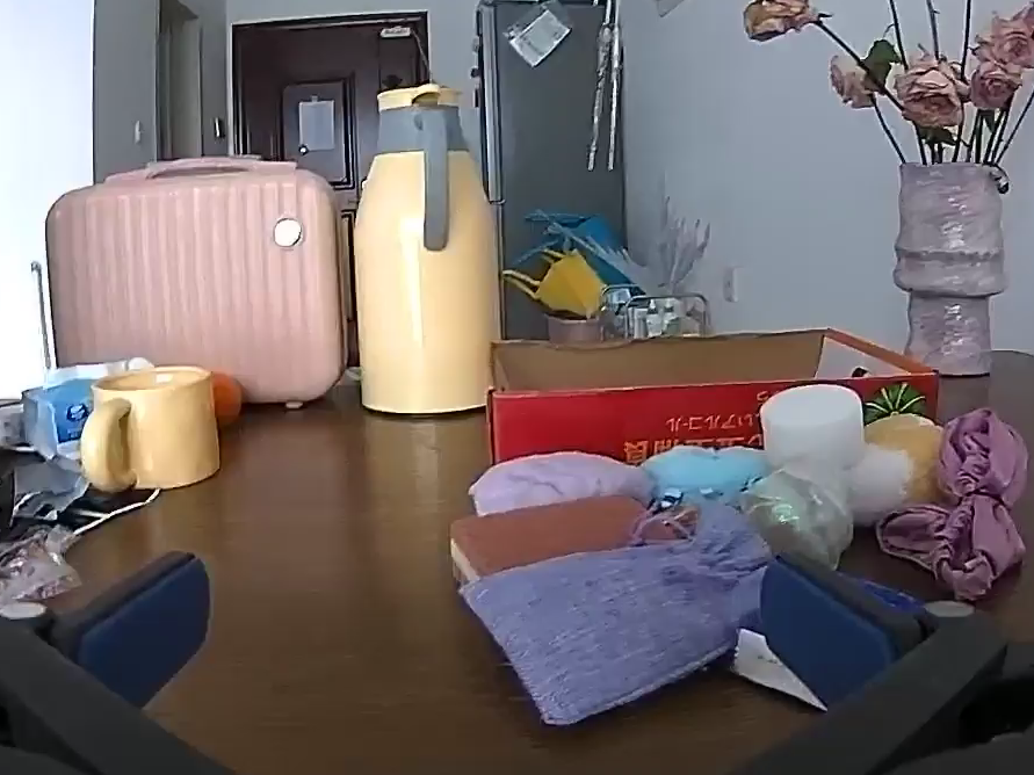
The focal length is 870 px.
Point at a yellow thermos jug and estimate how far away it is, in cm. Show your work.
Position in the image: (425, 241)
Opposite edges: (354, 252), (496, 245)
Size in the image = √((496 − 354)² + (252 − 245)²) = 142 px
Real size ≈ 13.7 cm
Depth = focal length × real size ÷ size in the image = 870 × 13.7 ÷ 142 = 83.9 cm
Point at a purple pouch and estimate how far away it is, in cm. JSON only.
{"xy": [593, 634], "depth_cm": 32.1}
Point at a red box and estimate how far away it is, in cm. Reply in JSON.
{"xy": [638, 398], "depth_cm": 57.0}
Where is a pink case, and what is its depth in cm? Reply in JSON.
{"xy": [180, 262], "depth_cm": 81.6}
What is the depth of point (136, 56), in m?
3.232
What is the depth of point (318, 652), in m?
0.370
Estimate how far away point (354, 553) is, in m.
0.489
